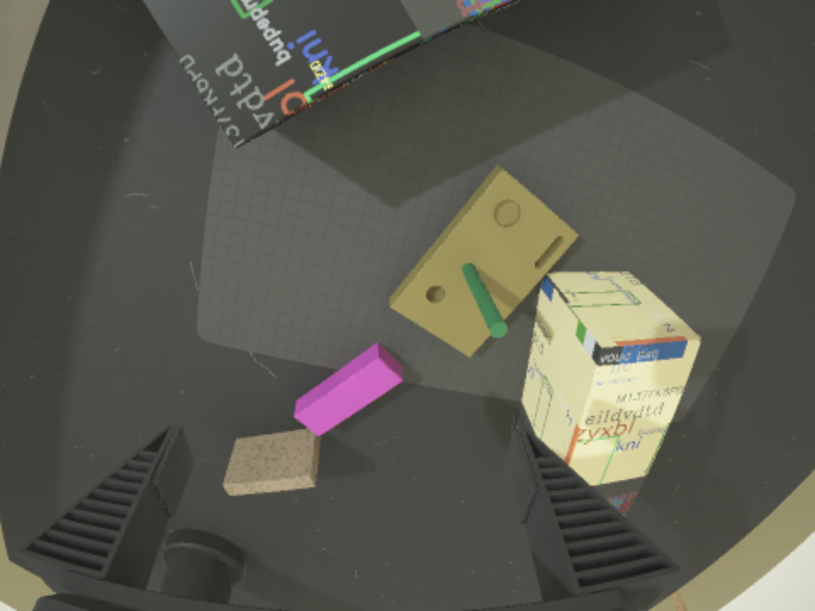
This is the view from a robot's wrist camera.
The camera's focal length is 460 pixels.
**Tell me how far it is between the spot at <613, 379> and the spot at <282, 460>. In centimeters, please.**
22cm

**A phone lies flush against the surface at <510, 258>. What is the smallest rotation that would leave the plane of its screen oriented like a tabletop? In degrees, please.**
0°

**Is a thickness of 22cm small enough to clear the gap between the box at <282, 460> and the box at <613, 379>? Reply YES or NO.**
NO

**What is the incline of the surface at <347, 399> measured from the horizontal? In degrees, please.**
0°

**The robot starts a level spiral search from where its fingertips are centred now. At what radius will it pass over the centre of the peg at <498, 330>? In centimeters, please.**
7cm

